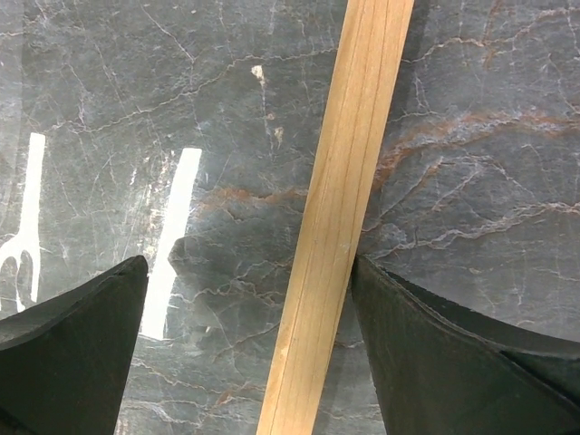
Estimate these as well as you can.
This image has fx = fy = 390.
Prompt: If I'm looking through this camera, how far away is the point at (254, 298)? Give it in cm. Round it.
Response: The camera is 16 centimeters from the point at (254, 298).

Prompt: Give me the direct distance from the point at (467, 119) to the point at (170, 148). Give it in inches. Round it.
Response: It comes to 4 inches.

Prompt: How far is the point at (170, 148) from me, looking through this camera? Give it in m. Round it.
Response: About 0.16 meters.

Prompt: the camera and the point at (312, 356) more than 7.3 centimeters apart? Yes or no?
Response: yes

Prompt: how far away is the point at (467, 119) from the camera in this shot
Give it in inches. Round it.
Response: I'd estimate 6 inches.

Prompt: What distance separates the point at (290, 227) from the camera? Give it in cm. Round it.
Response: Approximately 16 centimeters.

